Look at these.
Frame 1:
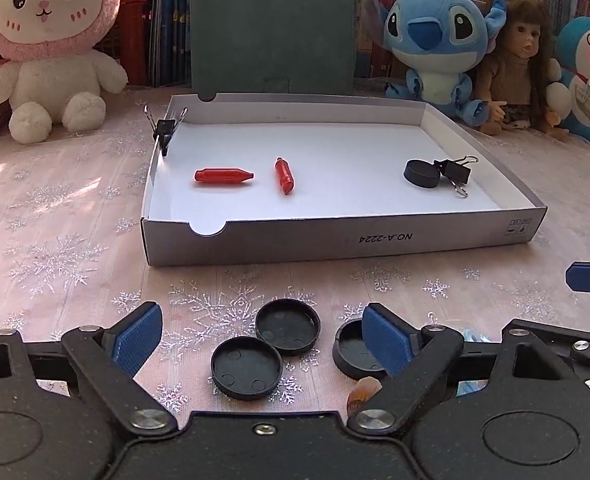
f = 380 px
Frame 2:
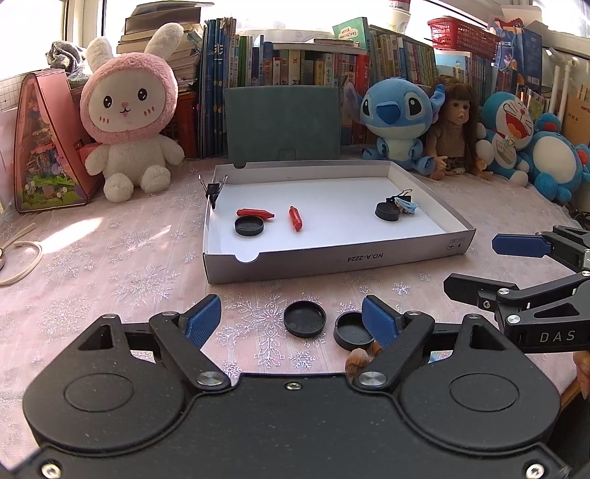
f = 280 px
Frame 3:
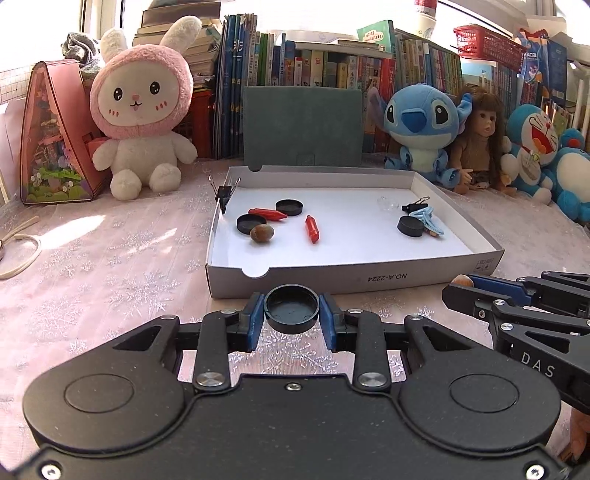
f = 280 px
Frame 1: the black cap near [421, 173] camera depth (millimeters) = 324
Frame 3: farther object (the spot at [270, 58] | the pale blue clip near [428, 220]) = spot at [270, 58]
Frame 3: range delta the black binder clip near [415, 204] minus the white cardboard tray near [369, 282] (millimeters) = 126
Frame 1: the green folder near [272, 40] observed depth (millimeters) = 435
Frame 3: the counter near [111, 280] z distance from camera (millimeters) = 216
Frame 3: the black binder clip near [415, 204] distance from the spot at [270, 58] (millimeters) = 378
